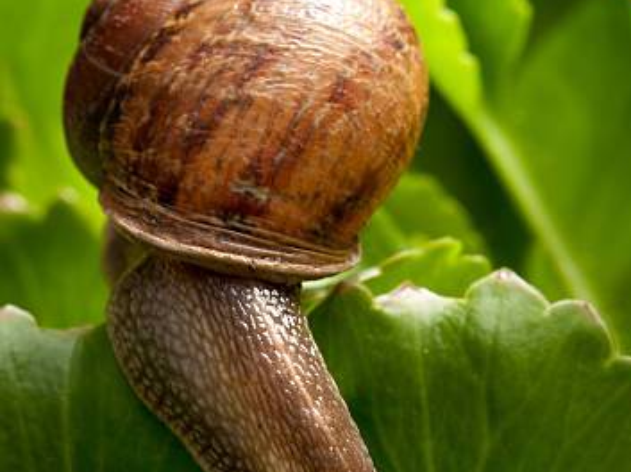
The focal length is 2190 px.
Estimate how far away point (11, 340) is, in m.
0.164
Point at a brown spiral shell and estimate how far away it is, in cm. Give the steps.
Position in the image: (247, 106)
Opposite edges: (65, 106), (422, 109)
Size in pixels = √((422 − 65)² + (109 − 106)²) = 357 px
True size ≈ 2.9 cm
Depth = focal length × true size ÷ size in pixels = 2190 × 2.9 ÷ 357 = 17.8 cm
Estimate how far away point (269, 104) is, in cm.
17.2
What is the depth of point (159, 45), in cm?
17.6
